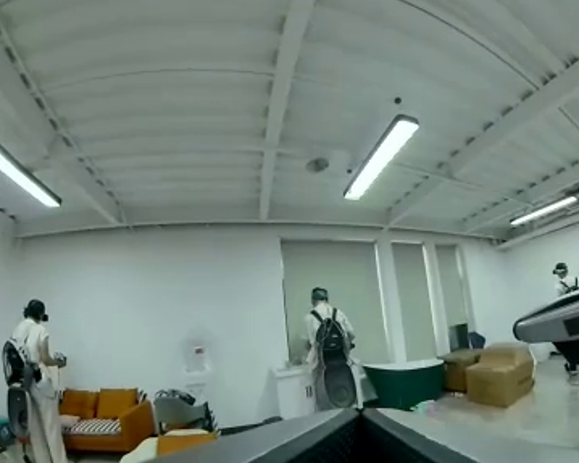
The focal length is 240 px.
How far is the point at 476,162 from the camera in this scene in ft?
6.804

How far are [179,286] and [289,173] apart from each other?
1.999m

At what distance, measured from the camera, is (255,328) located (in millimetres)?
3140

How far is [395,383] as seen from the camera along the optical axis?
7.909ft

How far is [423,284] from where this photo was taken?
3.840 m

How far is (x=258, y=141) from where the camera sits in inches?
92.84

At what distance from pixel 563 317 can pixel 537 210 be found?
14.351 feet

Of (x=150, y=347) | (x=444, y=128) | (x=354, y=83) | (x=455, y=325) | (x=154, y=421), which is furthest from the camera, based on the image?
(x=455, y=325)

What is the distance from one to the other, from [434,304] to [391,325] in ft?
3.438

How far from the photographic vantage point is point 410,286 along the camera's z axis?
3.784 metres

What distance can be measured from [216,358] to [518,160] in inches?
180.52

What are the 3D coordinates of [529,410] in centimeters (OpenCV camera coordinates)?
(248.9, 185.2, 129.0)

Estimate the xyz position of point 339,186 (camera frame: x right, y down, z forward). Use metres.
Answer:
(0.612, -0.586, 3.108)

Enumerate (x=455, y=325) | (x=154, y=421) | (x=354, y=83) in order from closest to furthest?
(x=354, y=83) → (x=154, y=421) → (x=455, y=325)

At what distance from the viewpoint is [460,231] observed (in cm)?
397.7

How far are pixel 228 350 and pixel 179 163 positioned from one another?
7.364 feet

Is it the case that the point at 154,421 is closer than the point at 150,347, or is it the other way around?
the point at 154,421

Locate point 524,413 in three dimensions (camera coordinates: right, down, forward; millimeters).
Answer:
(2383, 1851, 1278)

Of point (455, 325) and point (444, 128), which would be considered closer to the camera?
point (444, 128)

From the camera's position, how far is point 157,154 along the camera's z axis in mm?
2420

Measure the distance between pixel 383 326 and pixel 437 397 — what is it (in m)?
1.430

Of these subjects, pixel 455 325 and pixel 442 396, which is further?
pixel 455 325

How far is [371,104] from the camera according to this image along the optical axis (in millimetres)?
1897
